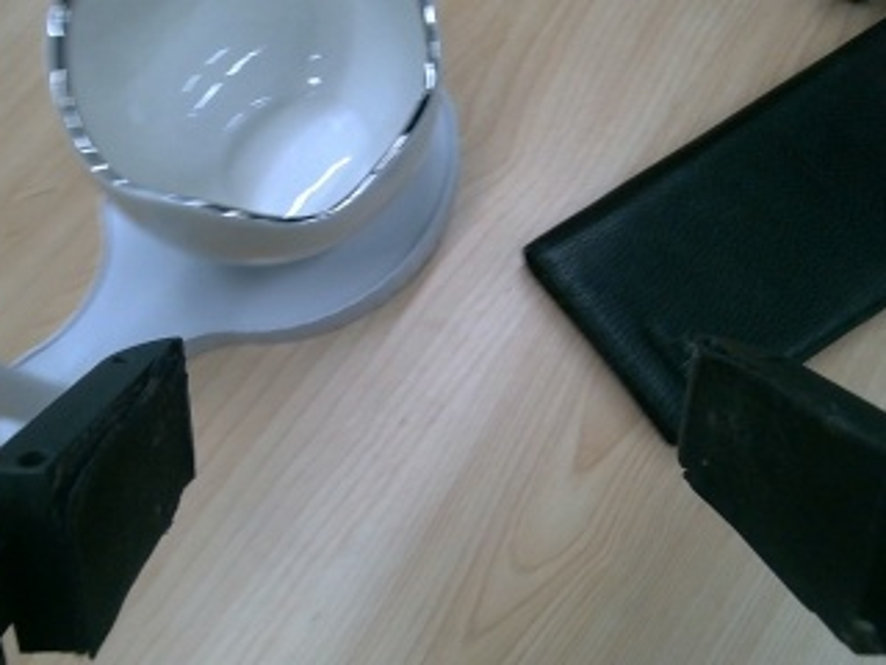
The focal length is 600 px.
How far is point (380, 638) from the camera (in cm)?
21.6
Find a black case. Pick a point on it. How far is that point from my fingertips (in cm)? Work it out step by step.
Where the fingertips would meet: at (422, 372), depth ≈ 11.4 cm
Black case: at (784, 225), depth ≈ 22.6 cm
Ahead = object depth - fingertip depth = 22.6 - 11.4 = 11.2 cm
Right of the fingertips ≈ 14.7 cm
Down from the fingertips ≈ -4.8 cm
Total distance = √(ahead² + right² + down²) = √(11.2² + 14.7² + (-4.8)²) = 19.1 cm
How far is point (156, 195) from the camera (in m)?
0.182
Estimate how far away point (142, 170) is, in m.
0.239
